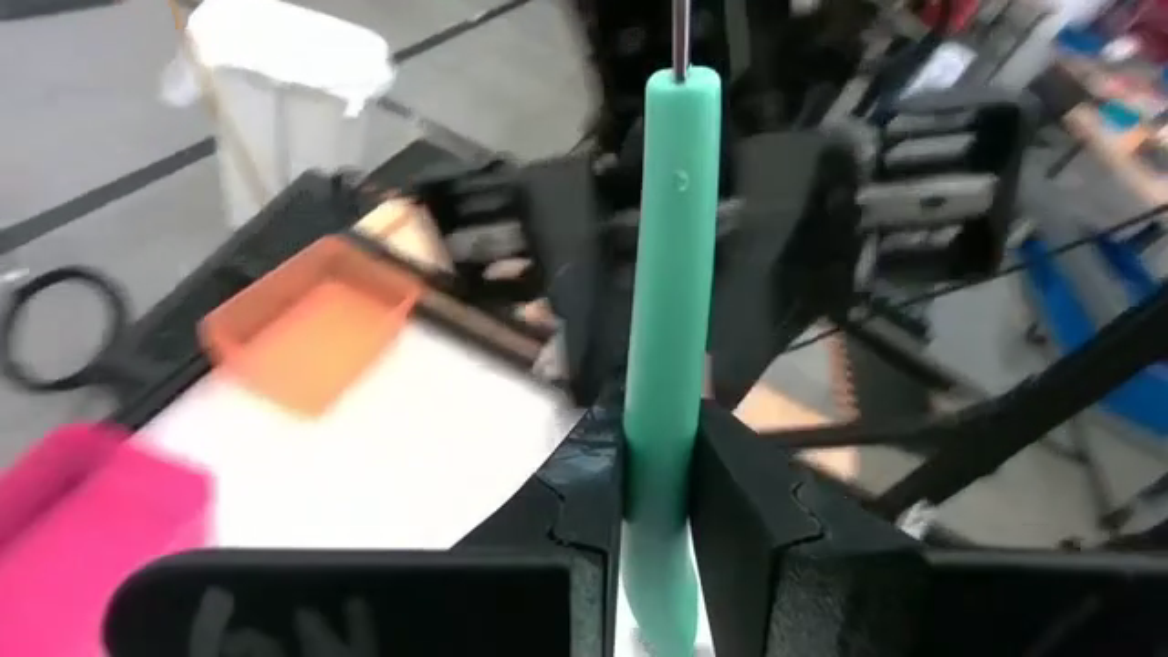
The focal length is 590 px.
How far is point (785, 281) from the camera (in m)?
0.151
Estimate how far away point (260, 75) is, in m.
1.431
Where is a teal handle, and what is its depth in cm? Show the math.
Position in the image: (683, 103)
Edge pixels: (628, 359), (703, 363)
Apparent span = sqrt((703 - 628)^2 + (363 - 359)^2) = 75 px
Physical span ≈ 1.1 cm
Depth = focal length * physical span / apparent span = 590 * 1.1 / 75 = 8.7 cm
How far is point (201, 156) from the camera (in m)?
2.003
